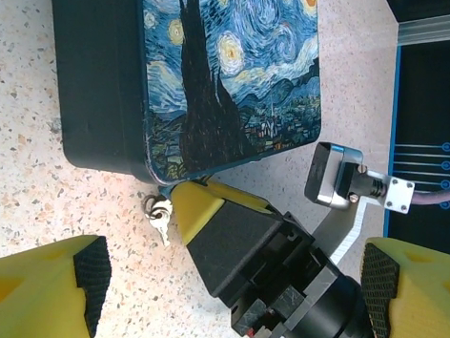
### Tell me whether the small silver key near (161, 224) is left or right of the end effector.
left

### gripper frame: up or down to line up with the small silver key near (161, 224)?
down

